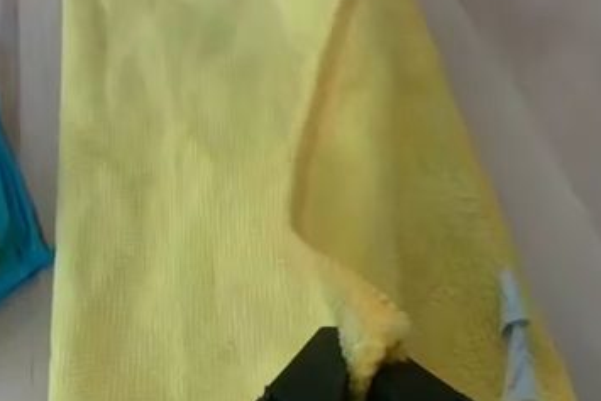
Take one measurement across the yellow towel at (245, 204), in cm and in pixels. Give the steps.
True span: about 14.3 cm
Edges: (60, 204), (495, 204)
Span in pixels = 495 - 60 = 435 px
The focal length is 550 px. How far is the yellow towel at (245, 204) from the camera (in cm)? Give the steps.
Depth = focal length * true span / span in pixels = 550 * 14.3 / 435 = 18.1 cm
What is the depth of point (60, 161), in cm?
19.9
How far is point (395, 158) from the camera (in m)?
0.162
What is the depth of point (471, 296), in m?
0.144
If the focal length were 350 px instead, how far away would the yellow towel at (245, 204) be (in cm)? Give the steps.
Depth = focal length * true span / span in pixels = 350 * 14.3 / 435 = 11.5 cm
